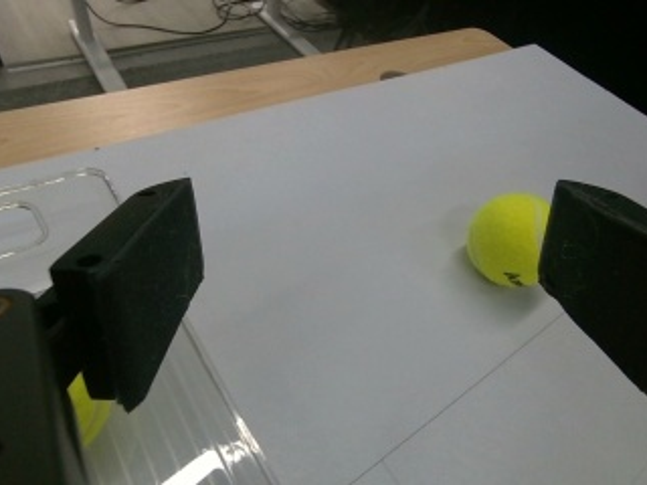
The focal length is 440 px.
[request] Depth reading at pixel <373, 433>? Roughly is fine. Use a full sentence.
[reply] The distance from the camera to pixel <373, 433> is 237 millimetres.
[request] Distance, pixel <87, 25> to pixel <540, 150>? Roughly is fine. Use a full sentence.
[reply] The distance of pixel <87, 25> from pixel <540, 150> is about 1681 millimetres.
[request] Now find how far pixel <488, 457> is from pixel <548, 411>. Roughly is fine. Use a full sentence.
[reply] Measured in 3D, the distance from pixel <548, 411> to pixel <488, 457> is 54 millimetres.
[request] Estimate the camera's range to pixel <160, 265>. Roughly is fine. Use a full sentence.
[reply] The camera sees pixel <160, 265> at a depth of 84 millimetres.
[request] Using depth, how far is pixel <312, 249> from pixel <373, 433>? Roughly is fine. Use a full sentence.
[reply] A string stretched from pixel <312, 249> to pixel <373, 433> would measure 130 millimetres.
[request] Pixel <312, 249> or pixel <548, 411>, which one's closer? Use a full sentence.
[reply] In the depth comparison of pixel <548, 411> and pixel <312, 249>, the closer one is pixel <548, 411>.
[request] Which one is farther, camera-wise: pixel <87, 25> or pixel <488, 457>? Use a full sentence.
[reply] From the camera's viewpoint, the farther of pixel <87, 25> and pixel <488, 457> is pixel <87, 25>.
[request] Please tell me the depth of pixel <540, 150> as seen from the camera. Roughly is fine. Use a full sentence.
[reply] The range from the camera to pixel <540, 150> is 446 millimetres.
